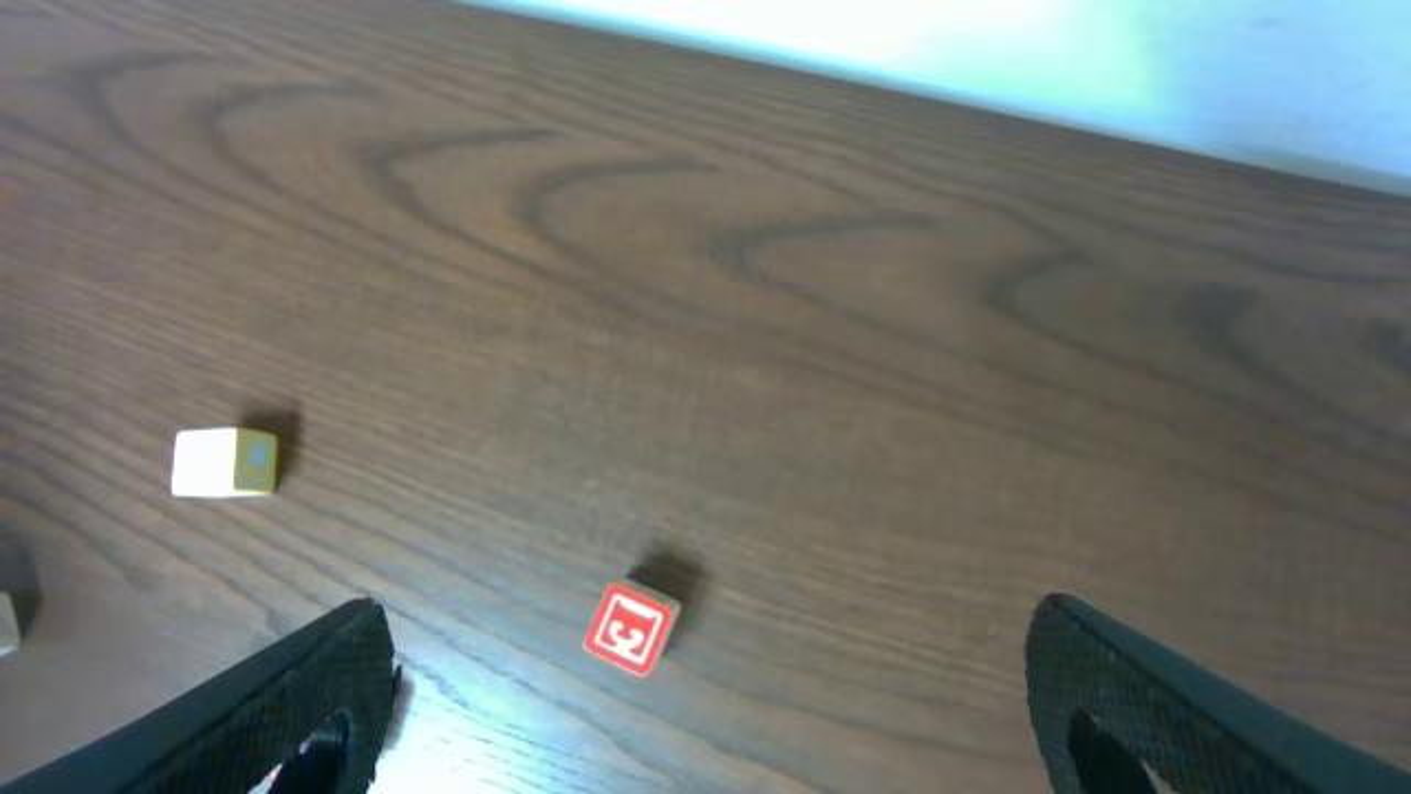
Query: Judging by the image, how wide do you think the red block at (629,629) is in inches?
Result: 1.2 in.
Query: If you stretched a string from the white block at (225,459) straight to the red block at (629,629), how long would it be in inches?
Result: 8.1 in.
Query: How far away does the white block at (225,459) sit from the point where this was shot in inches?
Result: 13.0 in.
